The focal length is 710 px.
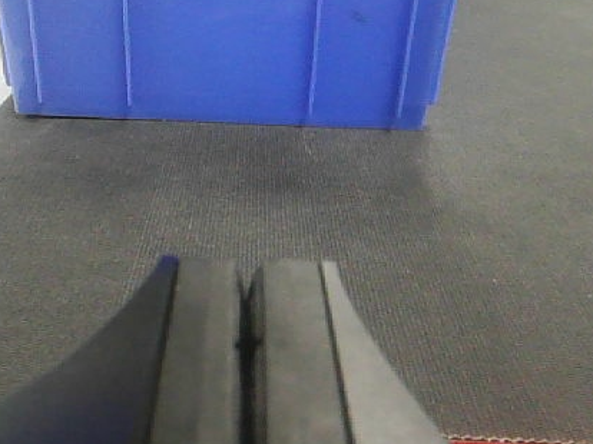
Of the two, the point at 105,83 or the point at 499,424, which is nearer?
the point at 499,424

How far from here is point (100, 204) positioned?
40.8 cm

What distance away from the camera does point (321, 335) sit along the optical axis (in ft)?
0.337

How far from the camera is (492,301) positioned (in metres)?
0.359

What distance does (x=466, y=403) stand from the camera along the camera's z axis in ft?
0.970

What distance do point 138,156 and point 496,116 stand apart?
0.295 meters

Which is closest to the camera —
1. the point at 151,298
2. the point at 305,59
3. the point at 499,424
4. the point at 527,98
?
the point at 151,298

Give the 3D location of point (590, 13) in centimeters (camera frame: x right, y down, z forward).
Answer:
(38.1, -27.2, 94.0)

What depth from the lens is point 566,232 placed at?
424mm

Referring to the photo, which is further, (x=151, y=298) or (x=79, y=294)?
(x=79, y=294)

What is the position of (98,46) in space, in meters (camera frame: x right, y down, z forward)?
(-0.141, -0.125, 0.485)

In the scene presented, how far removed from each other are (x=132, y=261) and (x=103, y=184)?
0.090m

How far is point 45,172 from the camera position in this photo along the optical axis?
437mm

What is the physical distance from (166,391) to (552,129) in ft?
1.775

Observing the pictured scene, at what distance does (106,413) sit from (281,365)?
25 millimetres

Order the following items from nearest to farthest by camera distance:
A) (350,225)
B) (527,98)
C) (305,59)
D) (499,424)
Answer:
1. (499,424)
2. (350,225)
3. (305,59)
4. (527,98)

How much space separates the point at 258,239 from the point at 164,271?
0.904 ft

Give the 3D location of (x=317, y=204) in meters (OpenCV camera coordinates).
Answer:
(0.013, -0.011, 0.430)

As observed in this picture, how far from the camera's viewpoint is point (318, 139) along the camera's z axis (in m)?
0.514

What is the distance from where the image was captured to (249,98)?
20.29 inches

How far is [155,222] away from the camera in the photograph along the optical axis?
15.53 inches

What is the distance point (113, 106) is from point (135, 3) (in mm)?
81
